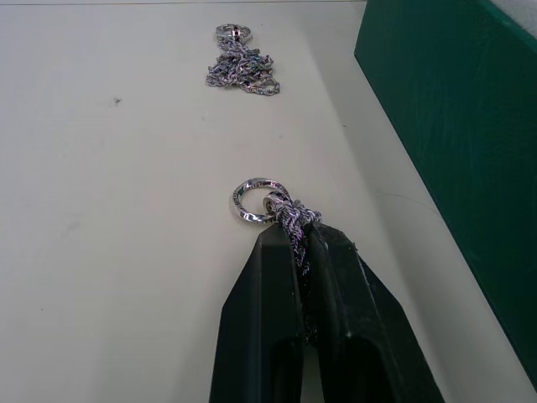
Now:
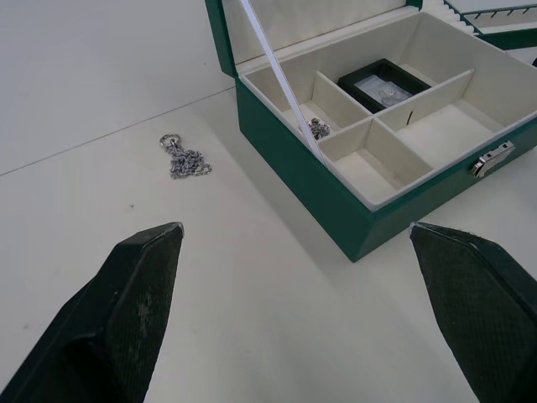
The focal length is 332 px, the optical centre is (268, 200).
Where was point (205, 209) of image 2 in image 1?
[237, 149]
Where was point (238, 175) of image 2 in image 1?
[323, 115]
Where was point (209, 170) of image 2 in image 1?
[275, 90]
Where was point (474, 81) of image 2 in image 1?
out of view
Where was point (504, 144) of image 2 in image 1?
out of view
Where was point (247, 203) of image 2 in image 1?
[322, 167]
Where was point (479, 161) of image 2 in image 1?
out of view
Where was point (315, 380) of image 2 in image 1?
out of view
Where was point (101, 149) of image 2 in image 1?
[130, 19]
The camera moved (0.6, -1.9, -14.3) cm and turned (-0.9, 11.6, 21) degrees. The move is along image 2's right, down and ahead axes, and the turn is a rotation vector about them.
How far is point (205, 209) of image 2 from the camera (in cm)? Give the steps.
Match in image 1: (237, 149)
Lens distortion: small
With the camera's turn undone = (237, 149) rotated by (0.9, -11.6, -21) degrees = (150, 169)
Parallax in x = 150 − 205 = -55 px
Pixels from centre = 150 − 268 = -118 px
Depth = (focal length × move right − pixels from centre × move ahead) / parallax = (332 × 0.6 − (-118) × (-14.3)) / (-55) = (199.2 − 1687.4) / (-55) = -1488.2 / (-55) = 27.1 cm
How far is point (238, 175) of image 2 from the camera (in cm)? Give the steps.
Match in image 1: (323, 115)
Lens distortion: small
With the camera's turn undone = (323, 115) rotated by (0.9, -11.6, -21) degrees = (222, 108)
Parallax in y = 108 − 175 = -67 px
Pixels from centre = 108 − 200 = -92 px
Depth = (focal length × move down − pixels from centre × move ahead) / parallax = (332 × (-1.9) − (-92) × (-14.3)) / (-67) = (-630.8 − 1315.6) / (-67) = -1946.4 / (-67) = 29.1 cm
